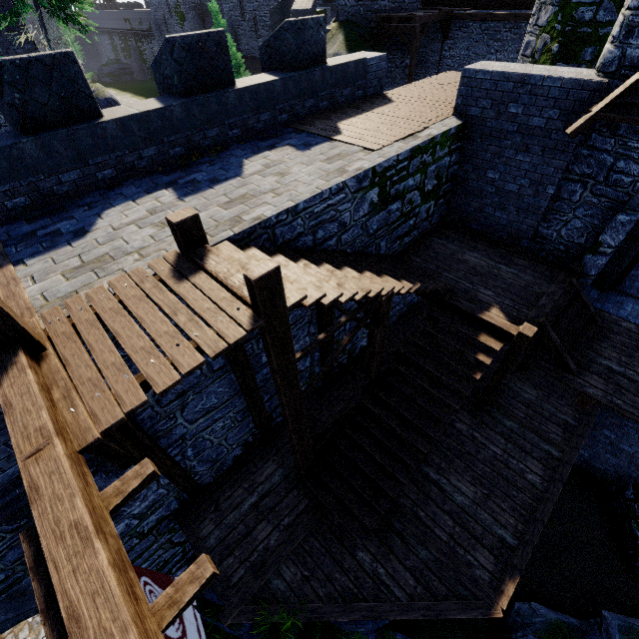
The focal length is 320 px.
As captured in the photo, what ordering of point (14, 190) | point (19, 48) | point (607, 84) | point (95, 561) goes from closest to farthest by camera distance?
point (95, 561), point (14, 190), point (607, 84), point (19, 48)

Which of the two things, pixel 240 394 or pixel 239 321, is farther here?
pixel 240 394

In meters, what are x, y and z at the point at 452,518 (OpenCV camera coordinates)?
(3.05, 4.55, 7.30)

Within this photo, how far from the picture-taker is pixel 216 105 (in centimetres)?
704

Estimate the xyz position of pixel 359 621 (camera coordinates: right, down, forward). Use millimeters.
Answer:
(813, 6074, 6426)

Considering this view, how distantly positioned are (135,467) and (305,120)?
9.14m

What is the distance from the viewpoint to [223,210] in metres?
5.45

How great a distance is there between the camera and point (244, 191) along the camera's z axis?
19.3 feet

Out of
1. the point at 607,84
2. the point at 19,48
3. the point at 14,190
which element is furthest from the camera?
the point at 19,48

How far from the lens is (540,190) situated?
7895 millimetres

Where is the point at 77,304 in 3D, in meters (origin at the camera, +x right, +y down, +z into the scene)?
(-2.80, -0.18, 3.70)

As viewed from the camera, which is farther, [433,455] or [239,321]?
[433,455]

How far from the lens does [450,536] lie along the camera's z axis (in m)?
7.07

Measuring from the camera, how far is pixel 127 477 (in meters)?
2.37

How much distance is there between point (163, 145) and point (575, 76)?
8590mm

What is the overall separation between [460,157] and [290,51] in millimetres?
5182

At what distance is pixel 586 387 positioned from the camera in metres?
6.86

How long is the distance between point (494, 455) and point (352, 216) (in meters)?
6.98

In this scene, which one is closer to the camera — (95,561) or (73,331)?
(95,561)

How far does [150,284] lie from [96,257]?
1.52m

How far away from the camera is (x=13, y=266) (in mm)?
4617

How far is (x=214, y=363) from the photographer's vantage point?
235 inches

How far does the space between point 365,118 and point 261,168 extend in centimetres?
382
